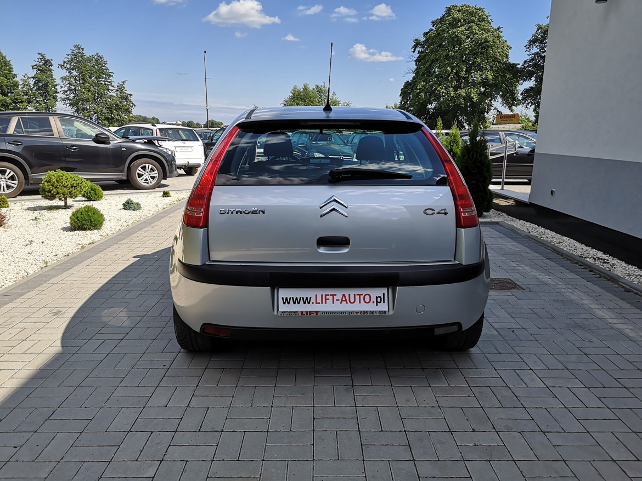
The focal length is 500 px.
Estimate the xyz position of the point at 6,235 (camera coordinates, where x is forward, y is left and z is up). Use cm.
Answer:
(785, 489, 7)

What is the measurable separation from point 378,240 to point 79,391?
81.1 inches

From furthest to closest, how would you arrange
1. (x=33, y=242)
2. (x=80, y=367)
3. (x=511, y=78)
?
(x=511, y=78)
(x=33, y=242)
(x=80, y=367)

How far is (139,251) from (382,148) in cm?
471

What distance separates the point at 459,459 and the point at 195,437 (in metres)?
1.34

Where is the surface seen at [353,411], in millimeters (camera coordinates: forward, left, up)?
(2882, -184, -980)

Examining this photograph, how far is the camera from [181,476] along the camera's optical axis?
7.61ft

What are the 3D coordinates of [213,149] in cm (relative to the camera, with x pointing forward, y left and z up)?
(329, 70, 59)

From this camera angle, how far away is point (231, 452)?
2504mm

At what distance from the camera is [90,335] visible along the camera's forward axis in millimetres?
4002

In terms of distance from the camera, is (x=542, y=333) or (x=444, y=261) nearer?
(x=444, y=261)

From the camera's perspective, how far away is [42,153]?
1188 centimetres

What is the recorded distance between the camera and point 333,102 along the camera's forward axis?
6586cm

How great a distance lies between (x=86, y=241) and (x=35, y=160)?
5.59 metres

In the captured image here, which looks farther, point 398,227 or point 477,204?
point 477,204

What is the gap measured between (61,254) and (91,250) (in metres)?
0.37

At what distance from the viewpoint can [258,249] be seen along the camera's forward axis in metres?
2.91

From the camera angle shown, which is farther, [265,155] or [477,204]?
[477,204]

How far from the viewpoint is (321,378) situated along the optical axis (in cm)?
327

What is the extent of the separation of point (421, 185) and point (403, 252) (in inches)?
17.1

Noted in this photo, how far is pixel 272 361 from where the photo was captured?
3530mm

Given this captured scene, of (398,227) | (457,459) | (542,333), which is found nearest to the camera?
(457,459)

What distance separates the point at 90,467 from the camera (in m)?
2.38
